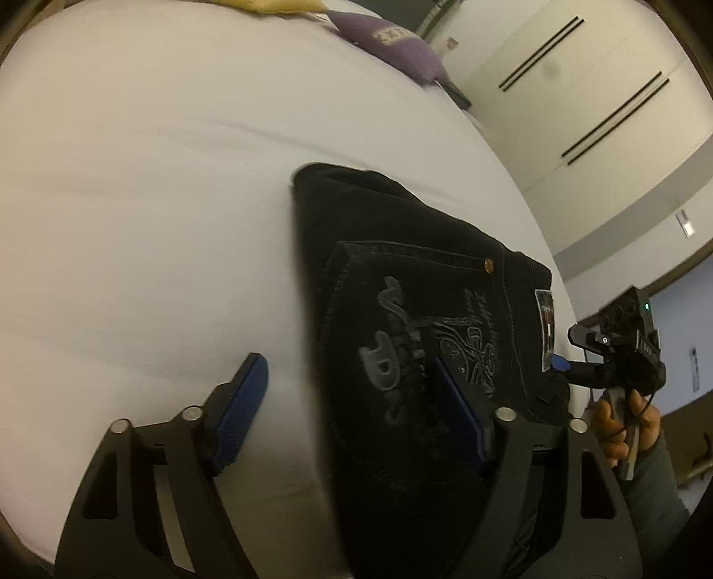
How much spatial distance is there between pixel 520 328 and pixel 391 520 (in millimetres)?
185

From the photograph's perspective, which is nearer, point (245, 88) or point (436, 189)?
point (245, 88)

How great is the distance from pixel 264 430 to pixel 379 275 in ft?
0.294

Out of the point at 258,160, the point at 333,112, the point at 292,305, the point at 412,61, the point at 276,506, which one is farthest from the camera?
the point at 412,61

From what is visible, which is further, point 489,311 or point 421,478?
point 489,311

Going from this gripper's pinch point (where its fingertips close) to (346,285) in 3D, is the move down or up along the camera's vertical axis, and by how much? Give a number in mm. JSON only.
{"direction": "up", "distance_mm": 36}

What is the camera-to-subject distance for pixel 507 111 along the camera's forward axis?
140.4cm

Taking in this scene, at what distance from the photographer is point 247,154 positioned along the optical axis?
0.555 ft

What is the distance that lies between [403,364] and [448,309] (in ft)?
0.179

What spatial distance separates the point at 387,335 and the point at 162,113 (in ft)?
0.751

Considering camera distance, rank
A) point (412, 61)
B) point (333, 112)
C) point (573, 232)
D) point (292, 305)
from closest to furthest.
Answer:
point (292, 305), point (333, 112), point (412, 61), point (573, 232)

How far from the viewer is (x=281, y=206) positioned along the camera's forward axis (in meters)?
0.165

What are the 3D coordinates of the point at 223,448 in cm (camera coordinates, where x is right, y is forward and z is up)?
(-3.6, 6.3, -4.5)

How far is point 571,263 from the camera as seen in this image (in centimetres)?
123.8

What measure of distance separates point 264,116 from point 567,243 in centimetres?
156.6

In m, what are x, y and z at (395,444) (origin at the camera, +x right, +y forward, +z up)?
(0.019, 0.102, -0.066)

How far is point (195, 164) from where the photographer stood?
143mm

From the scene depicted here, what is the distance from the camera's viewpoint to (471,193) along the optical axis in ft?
1.192

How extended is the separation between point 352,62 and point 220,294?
1.865 ft

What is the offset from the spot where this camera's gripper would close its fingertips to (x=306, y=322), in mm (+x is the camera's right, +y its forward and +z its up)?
(-22, 11, 17)

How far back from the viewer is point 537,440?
60 millimetres

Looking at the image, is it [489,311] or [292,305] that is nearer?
[292,305]

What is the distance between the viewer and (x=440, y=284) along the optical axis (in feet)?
0.511

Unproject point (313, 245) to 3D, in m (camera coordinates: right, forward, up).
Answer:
(-0.018, 0.136, 0.022)

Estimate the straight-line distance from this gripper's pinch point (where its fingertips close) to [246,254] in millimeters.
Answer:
77

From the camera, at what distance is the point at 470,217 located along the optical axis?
31.8cm

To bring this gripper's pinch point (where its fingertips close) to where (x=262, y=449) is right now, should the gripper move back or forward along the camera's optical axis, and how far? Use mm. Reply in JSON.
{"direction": "back", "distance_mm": 31}
